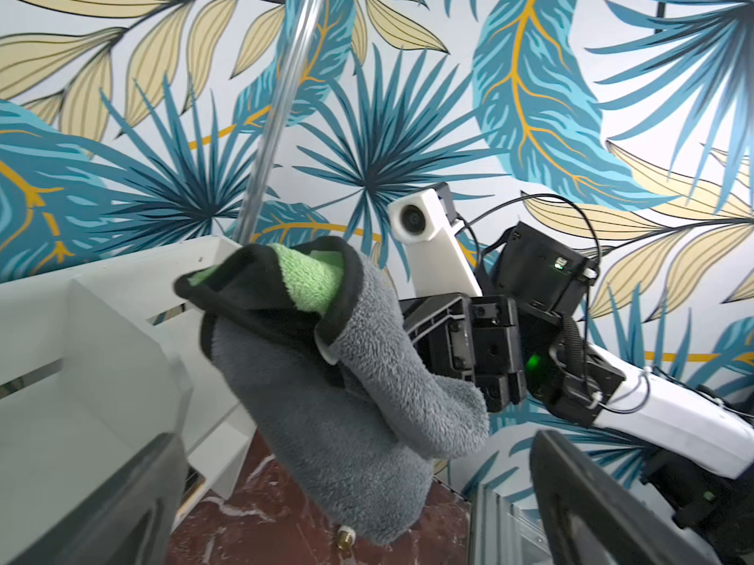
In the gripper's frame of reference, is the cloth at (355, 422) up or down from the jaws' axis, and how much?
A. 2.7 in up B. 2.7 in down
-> B
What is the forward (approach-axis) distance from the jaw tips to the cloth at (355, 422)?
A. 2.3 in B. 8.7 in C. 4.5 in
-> A
